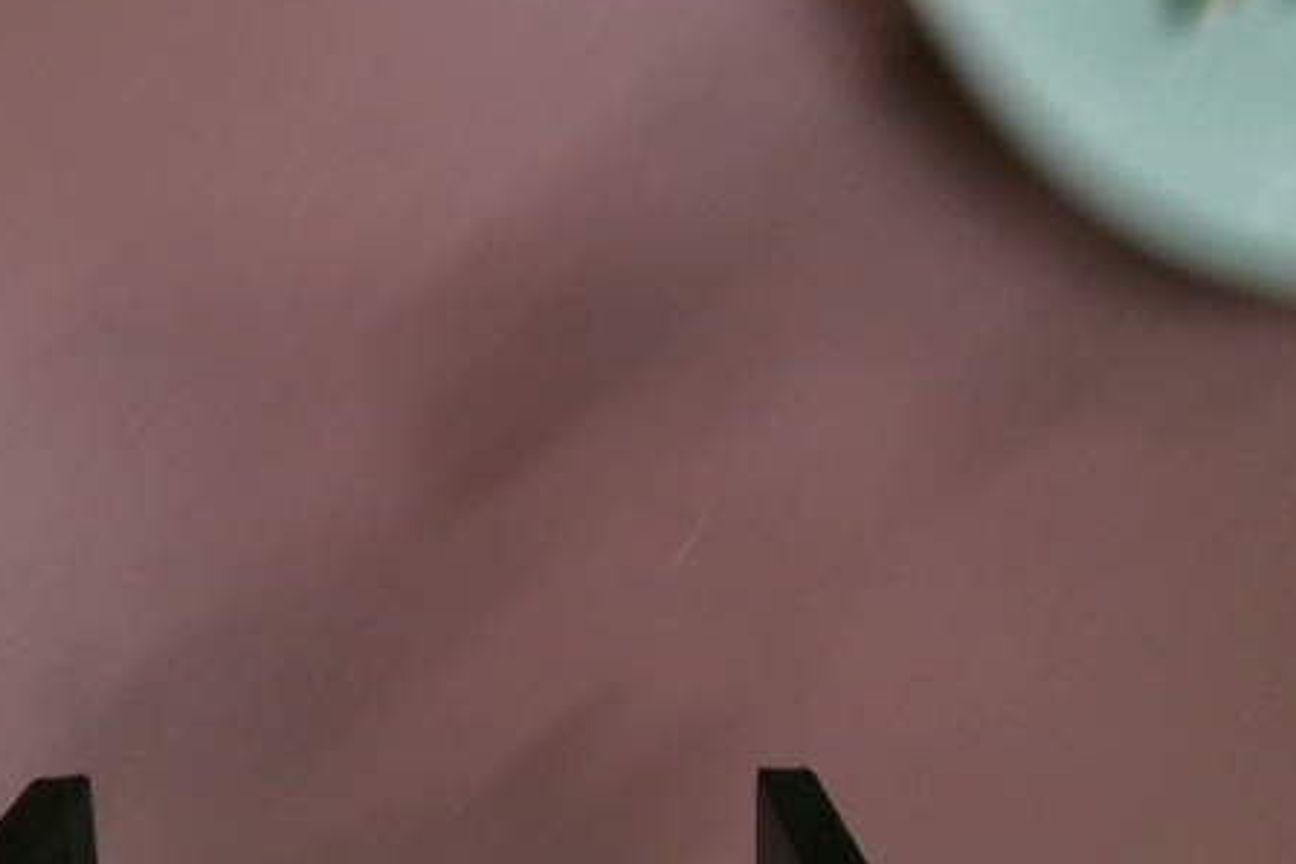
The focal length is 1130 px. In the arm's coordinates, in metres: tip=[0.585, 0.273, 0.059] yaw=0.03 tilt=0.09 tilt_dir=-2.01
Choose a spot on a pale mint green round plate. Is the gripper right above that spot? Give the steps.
Pale mint green round plate: at (1242, 134)
Spot straight below the gripper: (455, 620)
Gap right in the picture ≈ 0.138 m
Gap up in the picture ≈ 0.095 m
Picture right, in the arm's axes = (cos(yaw), sin(yaw)) = (cos(0.03), sin(0.03)) = (1.000, 0.030)
Picture up, in the arm's axes = (-sin(yaw), cos(yaw)) = (-0.030, 1.000)
Move = gap right × picture right + gap up × picture up = 0.138 × (1.000, 0.030) + 0.095 × (-0.030, 1.000) = (0.135, 0.099) m
New position = tip + move = (0.585, 0.273) + (0.135, 0.099) = (0.720, 0.372) m
Distance to move = √(0.135² + 0.099²) = 0.167 m
Lined up (within 0.02 m)? 0.167 ≥ 0.02, so no
